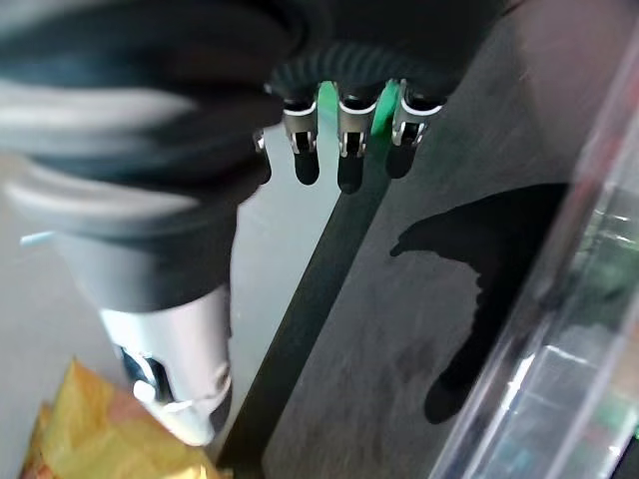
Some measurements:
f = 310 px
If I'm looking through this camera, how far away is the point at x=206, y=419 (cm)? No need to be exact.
It's roughly 9cm from the lens.
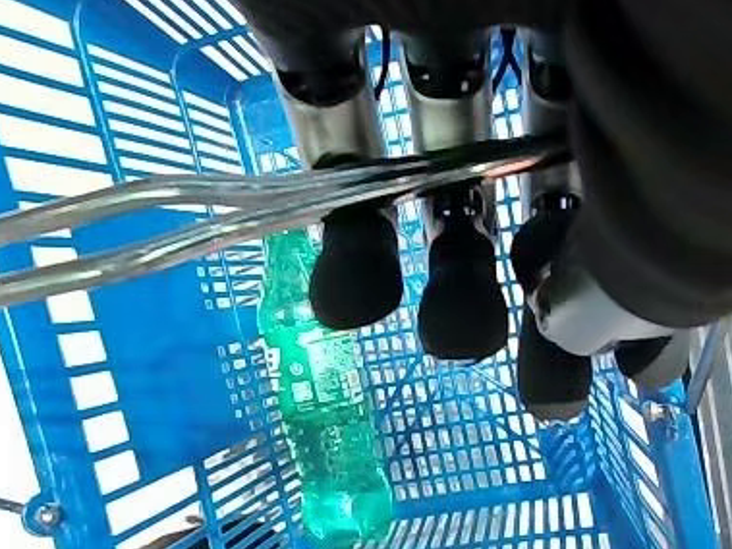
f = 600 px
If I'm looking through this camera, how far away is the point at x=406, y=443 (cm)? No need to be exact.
It's roughly 46cm from the lens.
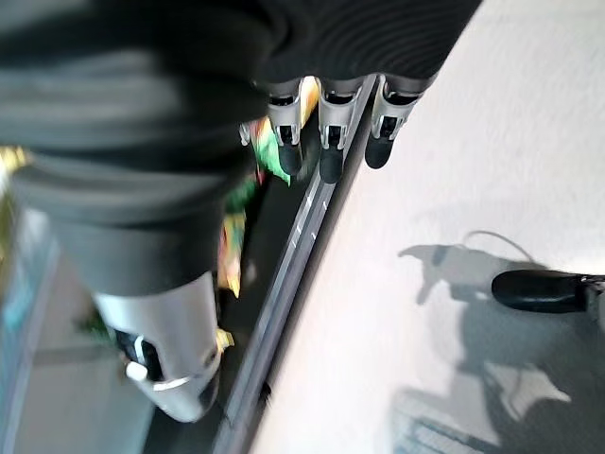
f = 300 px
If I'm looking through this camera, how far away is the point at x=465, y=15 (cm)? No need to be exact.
It's roughly 6cm from the lens.
